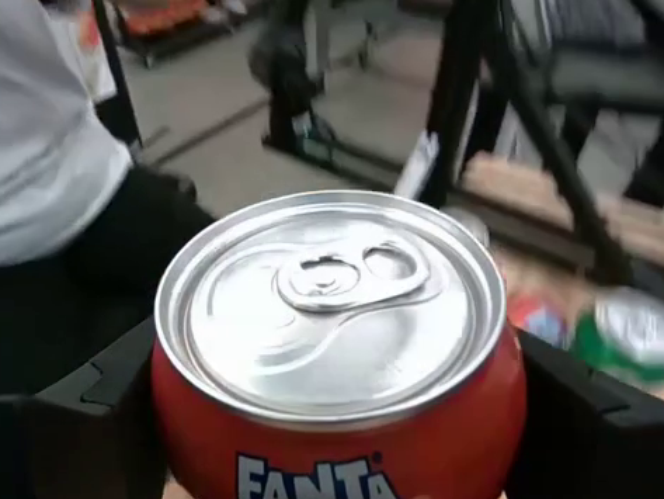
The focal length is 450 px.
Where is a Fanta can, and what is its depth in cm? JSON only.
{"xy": [333, 338], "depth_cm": 6.9}
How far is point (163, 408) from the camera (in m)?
0.075
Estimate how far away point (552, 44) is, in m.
0.803
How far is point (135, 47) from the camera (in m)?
3.221
